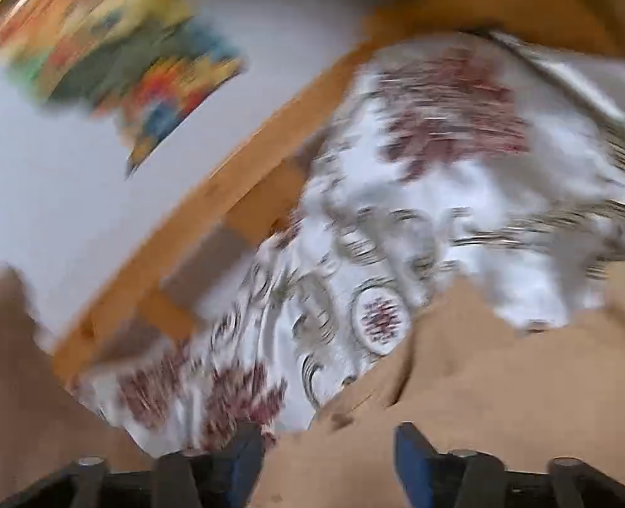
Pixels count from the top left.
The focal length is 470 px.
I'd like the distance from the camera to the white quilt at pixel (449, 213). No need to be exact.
14 in
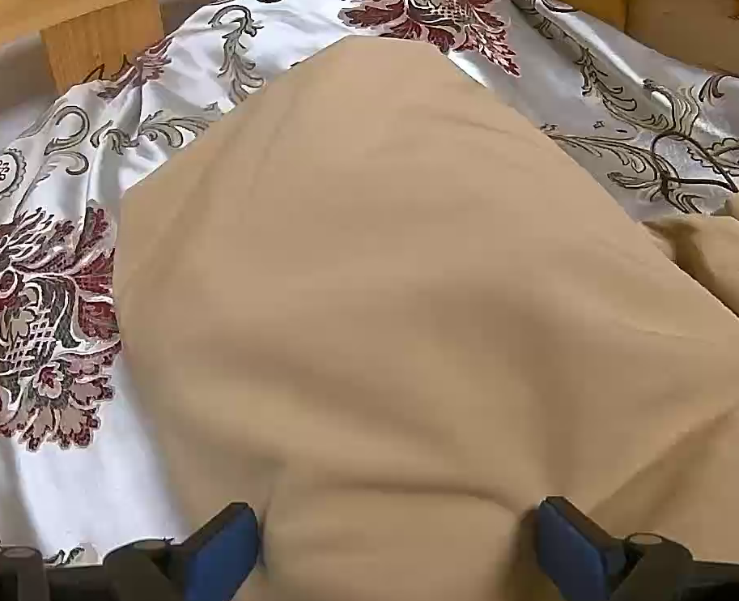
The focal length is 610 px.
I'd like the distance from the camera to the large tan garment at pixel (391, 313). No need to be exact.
7 in
